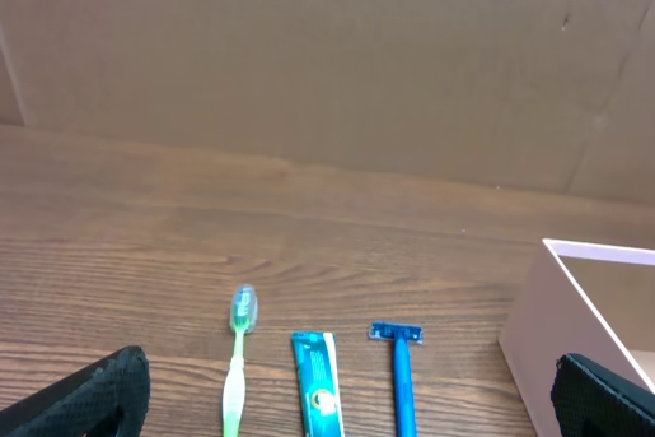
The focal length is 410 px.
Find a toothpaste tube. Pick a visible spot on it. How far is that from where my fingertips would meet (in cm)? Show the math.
Where the fingertips would meet: at (351, 368), depth ≈ 9.5 cm
Toothpaste tube: at (316, 349), depth ≈ 29.9 cm
Forward = object depth − fingertip depth = 29.9 − 9.5 = 20.4 cm
Right of the fingertips ≈ -2.8 cm
Down from the fingertips ≈ 5.9 cm
Straight-line distance = √(forward² + right² + down²) = √(20.4² + (-2.8)² + 5.9²) = 21.4 cm
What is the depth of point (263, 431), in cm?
25.2
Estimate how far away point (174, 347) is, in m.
0.29
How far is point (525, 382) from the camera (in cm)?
30.3
